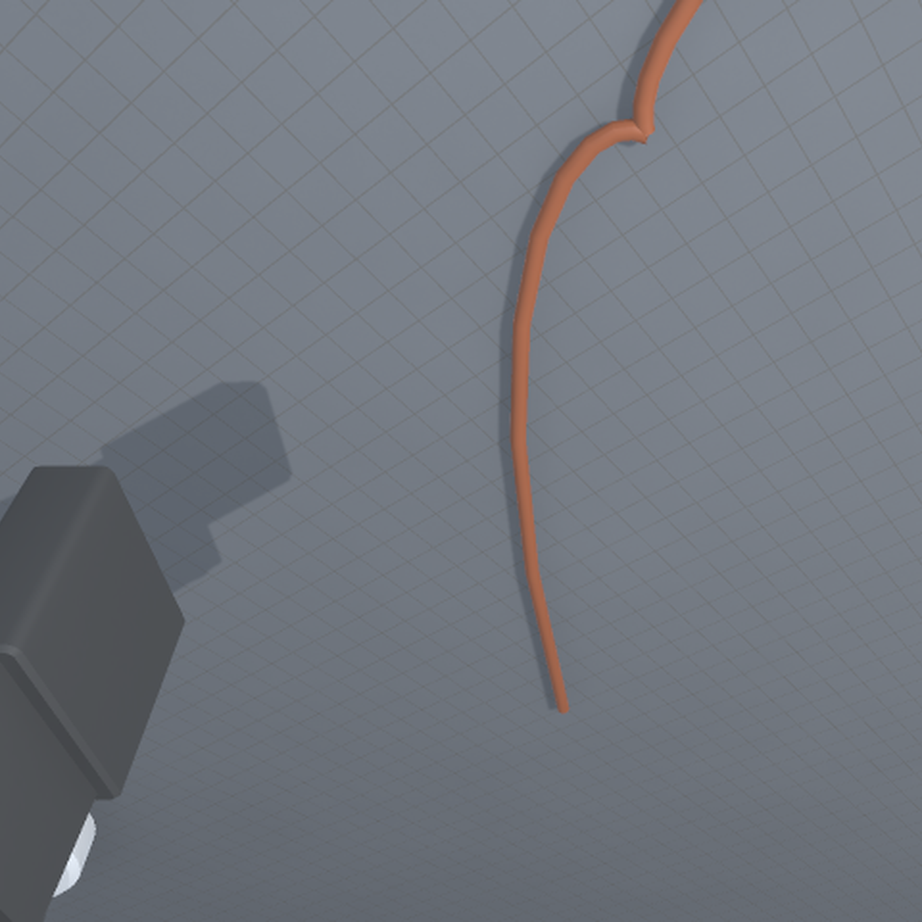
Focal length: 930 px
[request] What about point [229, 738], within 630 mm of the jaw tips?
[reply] yes
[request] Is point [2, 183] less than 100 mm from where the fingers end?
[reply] no
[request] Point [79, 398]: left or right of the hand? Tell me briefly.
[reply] Easy: left.
